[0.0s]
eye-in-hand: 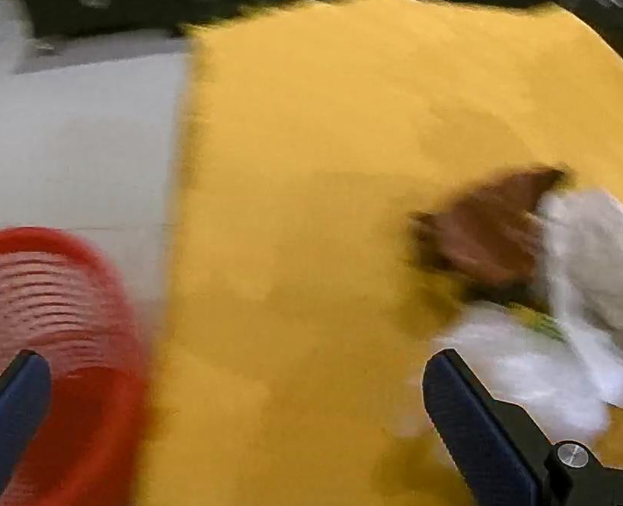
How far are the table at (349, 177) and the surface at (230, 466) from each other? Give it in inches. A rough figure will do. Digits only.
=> 8
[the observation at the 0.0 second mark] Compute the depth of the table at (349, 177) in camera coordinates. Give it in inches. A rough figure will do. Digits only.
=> 13
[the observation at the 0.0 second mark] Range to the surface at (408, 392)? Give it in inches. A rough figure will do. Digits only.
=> 9
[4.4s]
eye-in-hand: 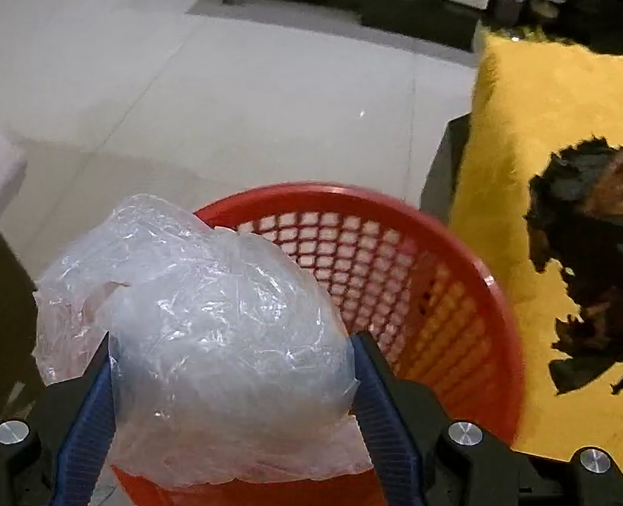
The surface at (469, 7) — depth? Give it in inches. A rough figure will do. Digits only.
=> 44
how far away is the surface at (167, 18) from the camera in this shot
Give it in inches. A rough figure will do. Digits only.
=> 45
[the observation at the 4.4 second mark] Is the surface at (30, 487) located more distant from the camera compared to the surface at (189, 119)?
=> No.
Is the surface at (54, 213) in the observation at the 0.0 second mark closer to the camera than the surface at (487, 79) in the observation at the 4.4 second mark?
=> No.
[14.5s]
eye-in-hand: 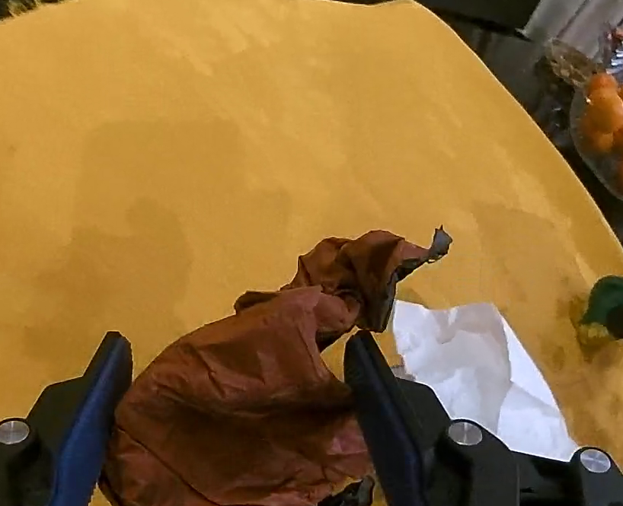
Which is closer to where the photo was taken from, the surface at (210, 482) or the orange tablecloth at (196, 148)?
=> surface at (210, 482)
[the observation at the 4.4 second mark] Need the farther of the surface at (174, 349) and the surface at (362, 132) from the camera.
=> surface at (362, 132)
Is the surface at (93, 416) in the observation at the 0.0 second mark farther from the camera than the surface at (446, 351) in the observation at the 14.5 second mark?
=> Yes.
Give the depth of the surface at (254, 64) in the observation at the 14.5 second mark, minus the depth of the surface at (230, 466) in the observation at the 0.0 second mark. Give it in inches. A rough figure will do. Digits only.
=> 5
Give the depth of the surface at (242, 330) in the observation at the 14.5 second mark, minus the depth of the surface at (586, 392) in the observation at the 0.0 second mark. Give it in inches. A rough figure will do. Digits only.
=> -3
